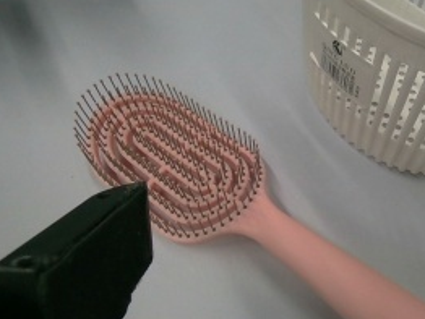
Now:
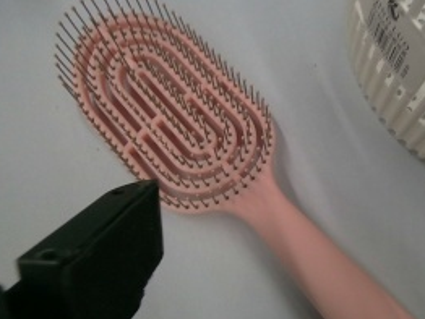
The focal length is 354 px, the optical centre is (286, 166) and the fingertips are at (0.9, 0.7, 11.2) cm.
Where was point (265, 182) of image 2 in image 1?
[261, 201]
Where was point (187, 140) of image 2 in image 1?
[190, 181]
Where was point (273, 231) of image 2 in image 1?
[274, 240]
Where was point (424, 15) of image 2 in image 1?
[359, 46]
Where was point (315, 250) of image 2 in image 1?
[314, 247]
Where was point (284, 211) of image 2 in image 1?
[282, 220]
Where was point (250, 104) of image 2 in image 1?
[239, 147]
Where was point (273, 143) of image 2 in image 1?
[263, 172]
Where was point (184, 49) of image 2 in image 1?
[179, 113]
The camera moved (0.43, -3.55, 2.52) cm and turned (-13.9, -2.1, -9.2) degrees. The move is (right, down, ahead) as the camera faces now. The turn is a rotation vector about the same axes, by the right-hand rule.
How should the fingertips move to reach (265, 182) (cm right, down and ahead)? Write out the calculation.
Match in image 1: (261, 201)
Lens distortion: small
With the camera's turn undone = (261, 201) rotated by (13.9, 2.1, 9.2) degrees = (276, 112)
Parallax in y = 112 - 182 = -70 px
Pixels from centre = 112 - 166 = -54 px
Depth = (focal length * move down - pixels from centre * move ahead) / parallax = (354 * (-3.55) - (-54) * 2.52) / (-70) = (-1256.7 - (-136.08)) / (-70) = -1120.62 / (-70) = 16.0 cm
Right of the camera = (x - centre x) * depth / focal length = (265 - 286) * 16.0 / 354 = -0.9 cm
Down from the camera = (y - centre y) * depth / focal length = (182 - 166) * 16.0 / 354 = 0.7 cm
Offset = (right, down, depth) - fingertips = (-0.9, 0.7, 16.0) - (0.9, 0.7, 11.2) = (-1.8, 0.0, 4.8) cm
Is that point where the fingertips would close? no
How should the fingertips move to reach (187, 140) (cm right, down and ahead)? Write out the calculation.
Match in image 1: (190, 181)
Lens distortion: small
With the camera's turn undone = (190, 181) rotated by (13.9, 2.1, 9.2) degrees = (207, 80)
Parallax in y = 80 - 140 = -60 px
Pixels from centre = 80 - 166 = -86 px
Depth = (focal length * move down - pixels from centre * move ahead) / parallax = (354 * (-3.55) - (-86) * 2.52) / (-60) = (-1256.7 - (-216.72)) / (-60) = -1039.98 / (-60) = 17.3 cm
Right of the camera = (x - centre x) * depth / focal length = (187 - 286) * 17.3 / 354 = -4.8 cm
Down from the camera = (y - centre y) * depth / focal length = (140 - 166) * 17.3 / 354 = -1.3 cm
Offset = (right, down, depth) - fingertips = (-4.8, -1.3, 17.3) - (0.9, 0.7, 11.2) = (-5.7, -2.0, 6.1) cm
Is that point where the fingertips would close? no
